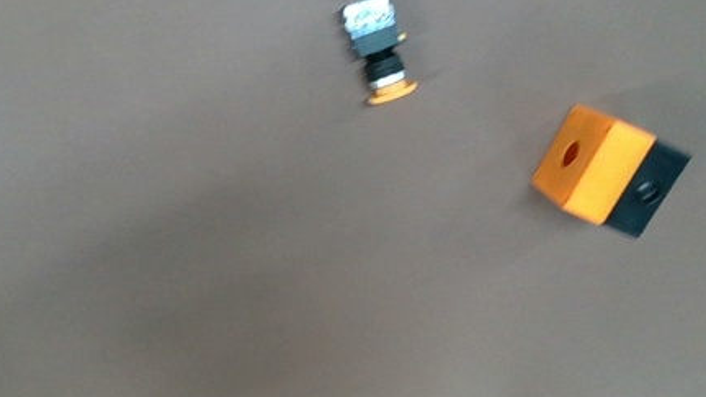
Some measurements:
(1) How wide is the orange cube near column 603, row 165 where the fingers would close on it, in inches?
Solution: 3.7 in
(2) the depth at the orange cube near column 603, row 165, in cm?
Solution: 45.1 cm
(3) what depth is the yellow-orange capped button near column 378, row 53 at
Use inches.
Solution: 18.6 in
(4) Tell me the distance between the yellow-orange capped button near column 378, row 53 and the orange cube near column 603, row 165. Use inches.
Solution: 7.2 in
